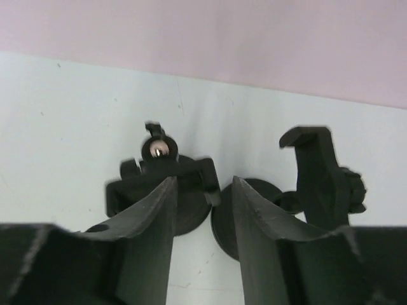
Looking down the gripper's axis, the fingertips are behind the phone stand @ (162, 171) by 0.016 m.
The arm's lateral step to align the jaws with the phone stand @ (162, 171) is 0.029 m to the left.
